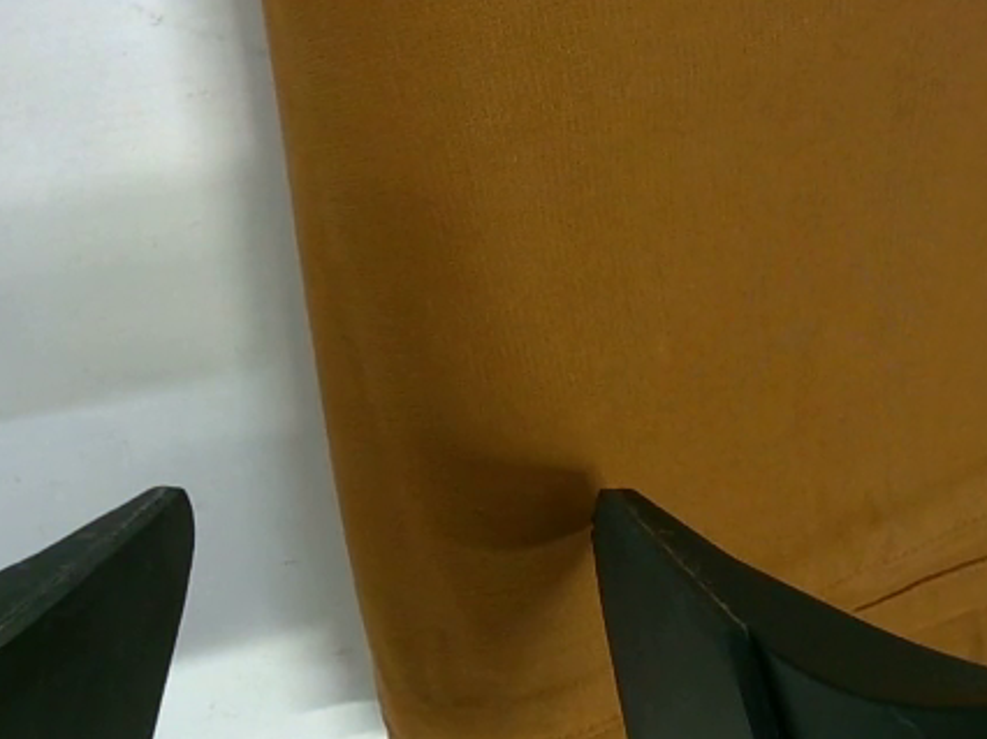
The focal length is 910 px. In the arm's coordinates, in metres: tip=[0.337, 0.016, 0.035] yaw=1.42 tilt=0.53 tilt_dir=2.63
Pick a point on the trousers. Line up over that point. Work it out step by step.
Trousers: pixel (652, 258)
Going straight down, the gripper lands at: (381, 482)
Gap right in the picture ≈ 0.048 m
Gap up in the picture ≈ 0.037 m
Picture right, in the arm's axes = (cos(yaw), sin(yaw)) = (cos(1.42), sin(1.42)) = (0.150, 0.989)
Picture up, in the arm's axes = (-sin(yaw), cos(yaw)) = (-0.989, 0.150)
Move = gap right × picture right + gap up × picture up = 0.048 × (0.150, 0.989) + 0.037 × (-0.989, 0.150) = (-0.029, 0.053) m
Target = tip + move = (0.337, 0.016) + (-0.029, 0.053) = (0.308, 0.069) m
Length of the move = √((-0.029)² + 0.053²) = 0.060 m
Lined up before moving (within 0.02 m)? 0.060 ≥ 0.02, so no
